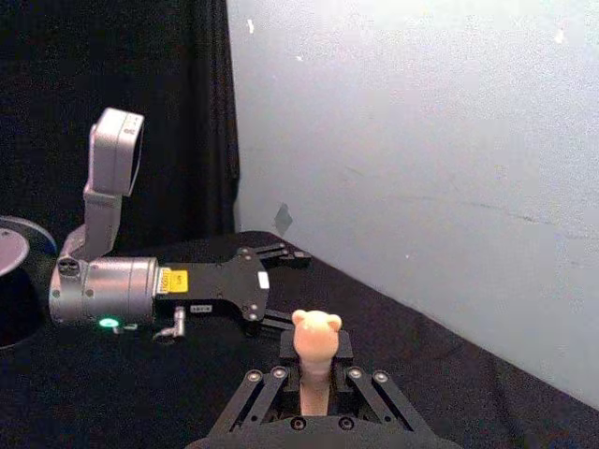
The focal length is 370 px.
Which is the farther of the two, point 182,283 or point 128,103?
point 128,103

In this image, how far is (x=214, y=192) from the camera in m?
0.929

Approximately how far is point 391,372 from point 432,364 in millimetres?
54

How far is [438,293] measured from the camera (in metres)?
0.514

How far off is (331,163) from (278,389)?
558 millimetres

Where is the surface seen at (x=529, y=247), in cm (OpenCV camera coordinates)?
(25.8, 2.5, 40.8)

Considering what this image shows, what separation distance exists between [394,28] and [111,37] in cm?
60.8

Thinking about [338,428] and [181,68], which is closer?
[338,428]

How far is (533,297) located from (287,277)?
14.47 inches

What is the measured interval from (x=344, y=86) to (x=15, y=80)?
0.638 m

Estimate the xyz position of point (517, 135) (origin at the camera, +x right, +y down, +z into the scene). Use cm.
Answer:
(24.0, -9.8, 40.0)

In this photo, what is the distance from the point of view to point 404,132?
1.701ft

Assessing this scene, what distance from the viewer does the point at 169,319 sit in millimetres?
334

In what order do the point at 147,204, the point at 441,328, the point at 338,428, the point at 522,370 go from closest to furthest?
the point at 338,428 < the point at 522,370 < the point at 441,328 < the point at 147,204

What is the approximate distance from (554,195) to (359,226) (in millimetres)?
293

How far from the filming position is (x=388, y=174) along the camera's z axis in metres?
0.554

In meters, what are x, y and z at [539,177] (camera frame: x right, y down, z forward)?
(0.257, -0.051, 0.389)

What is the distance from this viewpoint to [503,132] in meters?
0.411

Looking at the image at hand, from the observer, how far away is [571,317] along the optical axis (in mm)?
384

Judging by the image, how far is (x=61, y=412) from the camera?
0.346m

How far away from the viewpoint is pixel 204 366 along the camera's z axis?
0.419 metres

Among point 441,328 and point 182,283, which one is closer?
point 182,283

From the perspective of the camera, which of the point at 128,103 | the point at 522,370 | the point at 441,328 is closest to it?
the point at 522,370
